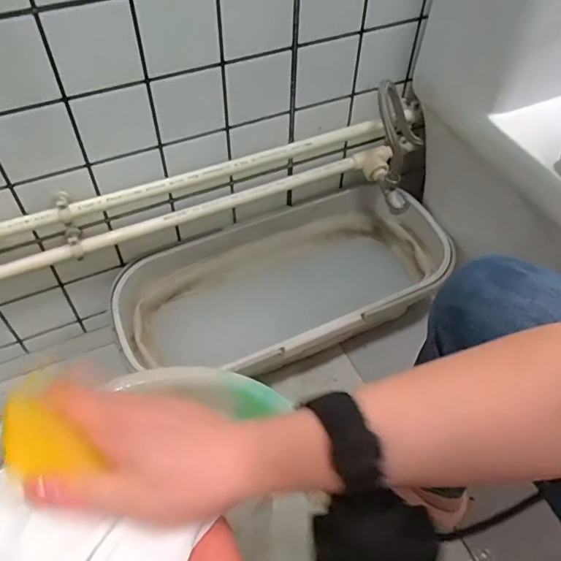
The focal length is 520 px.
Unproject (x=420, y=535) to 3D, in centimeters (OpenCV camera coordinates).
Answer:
(7.6, 13.7, 27.9)

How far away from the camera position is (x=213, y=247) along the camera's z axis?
0.854 m

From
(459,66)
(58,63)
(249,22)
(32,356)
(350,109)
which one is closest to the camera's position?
(58,63)

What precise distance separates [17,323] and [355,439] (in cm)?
70.9

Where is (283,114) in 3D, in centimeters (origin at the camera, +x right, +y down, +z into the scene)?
(0.4, -24.0, 74.5)

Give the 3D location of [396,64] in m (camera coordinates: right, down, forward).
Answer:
(0.170, -0.317, 0.759)

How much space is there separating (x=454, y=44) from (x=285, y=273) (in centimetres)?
55.3

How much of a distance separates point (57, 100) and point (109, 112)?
0.060 m

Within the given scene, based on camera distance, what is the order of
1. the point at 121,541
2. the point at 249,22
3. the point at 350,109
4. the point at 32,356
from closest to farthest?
1. the point at 121,541
2. the point at 249,22
3. the point at 350,109
4. the point at 32,356

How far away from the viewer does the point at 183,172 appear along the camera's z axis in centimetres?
73.7

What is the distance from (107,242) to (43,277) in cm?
12.4

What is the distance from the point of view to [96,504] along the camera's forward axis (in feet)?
0.850

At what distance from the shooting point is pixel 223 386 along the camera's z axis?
685 millimetres

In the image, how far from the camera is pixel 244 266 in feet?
2.991

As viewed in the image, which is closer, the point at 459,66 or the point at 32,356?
the point at 32,356

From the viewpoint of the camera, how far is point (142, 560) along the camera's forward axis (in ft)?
0.813

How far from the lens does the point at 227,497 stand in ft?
0.870

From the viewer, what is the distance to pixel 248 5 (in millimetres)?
603

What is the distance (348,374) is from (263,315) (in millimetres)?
185

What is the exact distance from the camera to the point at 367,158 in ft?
2.690

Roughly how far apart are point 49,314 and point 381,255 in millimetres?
584

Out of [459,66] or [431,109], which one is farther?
[459,66]

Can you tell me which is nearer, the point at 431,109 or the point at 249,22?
the point at 249,22
